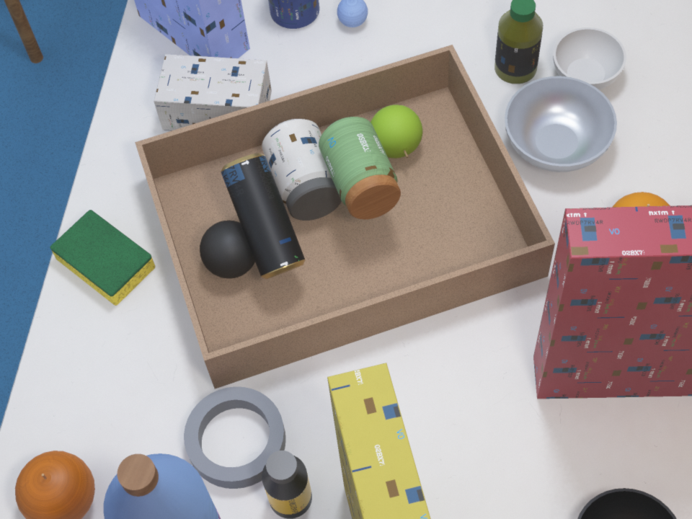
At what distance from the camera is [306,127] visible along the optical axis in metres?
1.374

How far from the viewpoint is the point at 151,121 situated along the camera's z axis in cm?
147.8

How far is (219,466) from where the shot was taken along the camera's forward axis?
48.10 inches

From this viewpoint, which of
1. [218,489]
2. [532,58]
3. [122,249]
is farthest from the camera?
[532,58]

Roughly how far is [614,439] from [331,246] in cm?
38.9

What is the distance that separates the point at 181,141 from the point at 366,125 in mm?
228

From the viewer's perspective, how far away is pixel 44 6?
100.68 inches

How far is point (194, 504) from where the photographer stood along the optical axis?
3.190 feet

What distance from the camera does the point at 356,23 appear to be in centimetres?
151.5

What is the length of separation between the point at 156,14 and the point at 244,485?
64.0 cm

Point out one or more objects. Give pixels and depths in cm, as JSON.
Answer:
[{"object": "bowl", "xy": [560, 123], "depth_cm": 144.0}, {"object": "ball", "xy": [226, 250], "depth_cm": 130.4}]

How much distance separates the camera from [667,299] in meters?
1.064

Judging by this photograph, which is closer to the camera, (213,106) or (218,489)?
(218,489)

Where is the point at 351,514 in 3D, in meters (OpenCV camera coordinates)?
(0.006, 0.260, 1.194)

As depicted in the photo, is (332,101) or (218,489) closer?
(218,489)

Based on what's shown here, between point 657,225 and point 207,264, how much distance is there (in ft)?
1.733

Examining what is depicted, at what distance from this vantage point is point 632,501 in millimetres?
1179

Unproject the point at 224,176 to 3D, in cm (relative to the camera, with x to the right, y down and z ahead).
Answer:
(-13.5, -9.2, 129.6)
